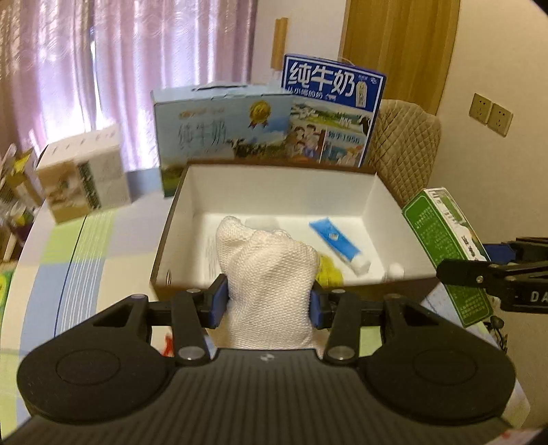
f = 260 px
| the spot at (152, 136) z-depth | 50.3 inches |
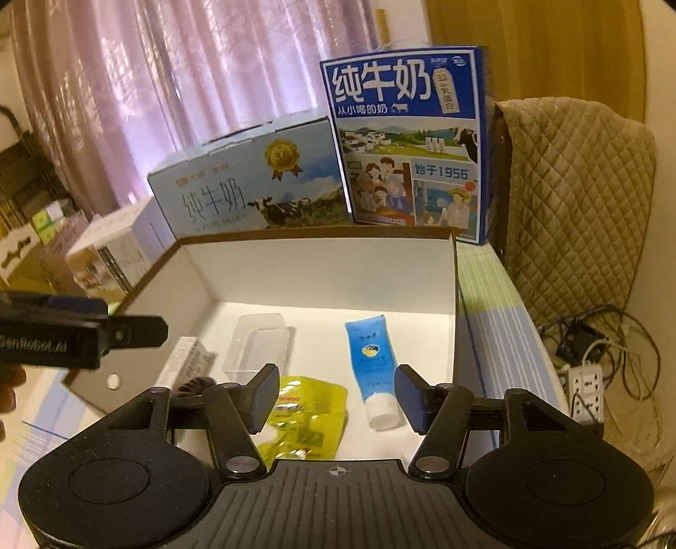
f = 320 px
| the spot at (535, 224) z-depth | 19.2 inches |
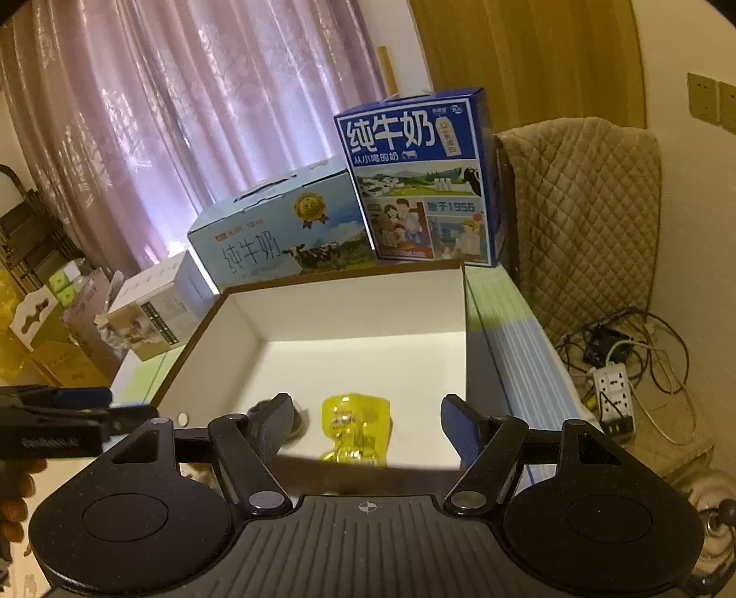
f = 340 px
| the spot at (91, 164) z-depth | 44.8 inches |
